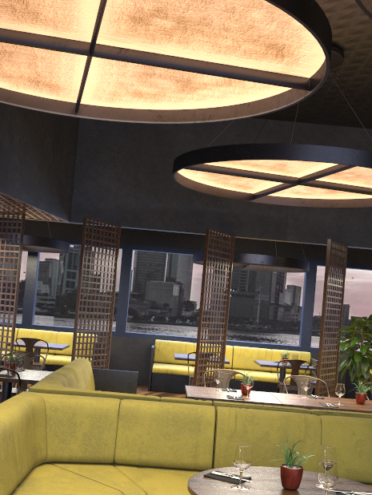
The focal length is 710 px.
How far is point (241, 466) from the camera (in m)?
3.361
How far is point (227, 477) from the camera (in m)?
3.570
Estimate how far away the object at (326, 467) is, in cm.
357.6
